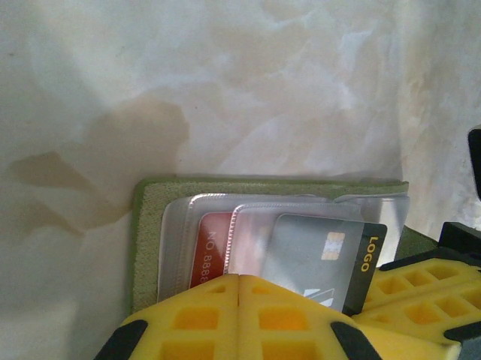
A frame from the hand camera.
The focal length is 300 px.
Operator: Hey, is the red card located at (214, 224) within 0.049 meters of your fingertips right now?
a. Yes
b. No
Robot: a. Yes
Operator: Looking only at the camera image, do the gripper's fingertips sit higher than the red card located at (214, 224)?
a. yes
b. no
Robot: b. no
